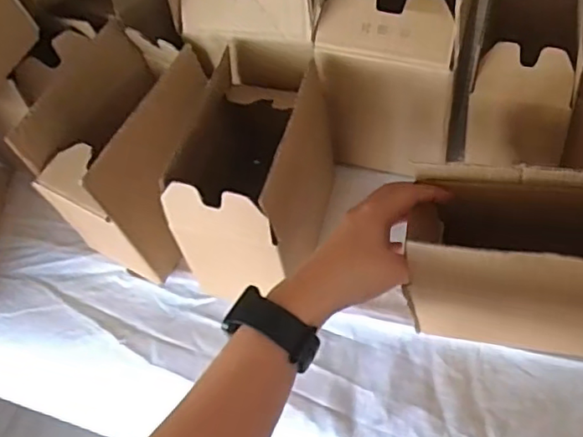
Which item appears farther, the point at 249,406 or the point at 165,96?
the point at 165,96

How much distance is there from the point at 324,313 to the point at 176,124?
0.263m

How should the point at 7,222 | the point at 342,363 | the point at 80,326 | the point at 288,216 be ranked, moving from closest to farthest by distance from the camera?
the point at 288,216 → the point at 342,363 → the point at 80,326 → the point at 7,222

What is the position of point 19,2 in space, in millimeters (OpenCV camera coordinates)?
(-236, -194, 573)

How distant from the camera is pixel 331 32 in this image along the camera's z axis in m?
0.526

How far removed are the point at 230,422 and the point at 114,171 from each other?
0.260m

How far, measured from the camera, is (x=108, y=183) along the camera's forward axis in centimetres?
51.1

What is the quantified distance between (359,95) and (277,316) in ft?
0.902

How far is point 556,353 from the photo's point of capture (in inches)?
18.84

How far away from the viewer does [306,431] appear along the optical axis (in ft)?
1.657

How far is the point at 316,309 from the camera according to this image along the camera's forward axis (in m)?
0.380

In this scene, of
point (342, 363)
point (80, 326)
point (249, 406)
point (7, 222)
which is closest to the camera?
point (249, 406)

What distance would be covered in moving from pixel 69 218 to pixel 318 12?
1.003 ft

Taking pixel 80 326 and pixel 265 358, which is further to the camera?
pixel 80 326

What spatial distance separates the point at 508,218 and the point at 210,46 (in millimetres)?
329

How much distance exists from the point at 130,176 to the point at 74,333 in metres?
0.176

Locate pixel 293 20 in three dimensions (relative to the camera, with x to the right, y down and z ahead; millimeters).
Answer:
(5, -185, 549)

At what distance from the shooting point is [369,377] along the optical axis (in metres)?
0.520

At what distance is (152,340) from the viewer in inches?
22.99

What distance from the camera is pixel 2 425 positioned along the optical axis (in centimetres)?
124.1

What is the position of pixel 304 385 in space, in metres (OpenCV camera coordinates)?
(0.014, 0.146, 0.513)

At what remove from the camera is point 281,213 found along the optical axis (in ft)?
1.528

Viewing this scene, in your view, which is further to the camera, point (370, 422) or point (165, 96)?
point (165, 96)
